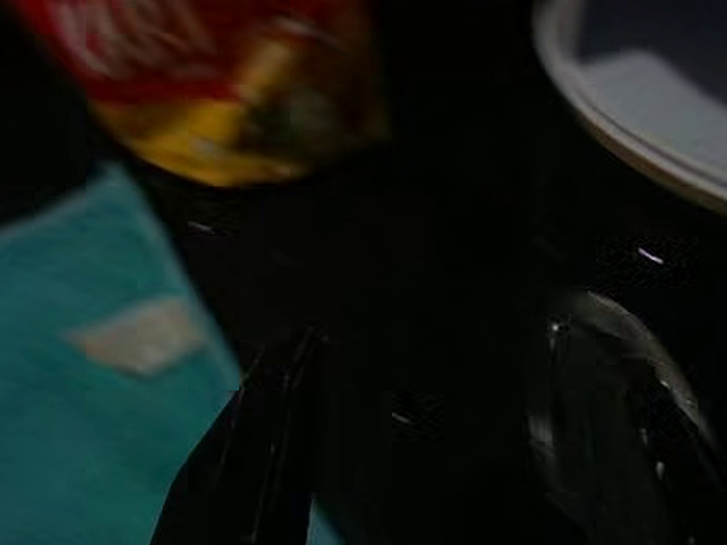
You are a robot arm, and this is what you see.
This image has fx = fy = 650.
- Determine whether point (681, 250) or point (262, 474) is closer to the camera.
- Point (262, 474).
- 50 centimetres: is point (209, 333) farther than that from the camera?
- No.
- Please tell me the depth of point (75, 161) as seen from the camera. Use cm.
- Approximately 27.3 centimetres.
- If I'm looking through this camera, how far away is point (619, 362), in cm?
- Approximately 8.5 centimetres.
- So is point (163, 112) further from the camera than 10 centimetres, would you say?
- Yes.
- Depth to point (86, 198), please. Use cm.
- Approximately 25.9 centimetres.
